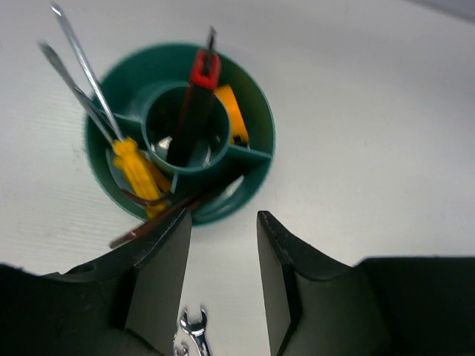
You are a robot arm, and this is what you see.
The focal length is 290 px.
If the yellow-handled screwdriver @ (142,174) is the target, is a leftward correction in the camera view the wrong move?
No.
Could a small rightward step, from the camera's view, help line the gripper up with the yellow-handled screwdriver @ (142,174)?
No.
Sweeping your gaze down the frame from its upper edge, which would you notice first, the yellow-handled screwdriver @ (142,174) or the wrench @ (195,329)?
The yellow-handled screwdriver.
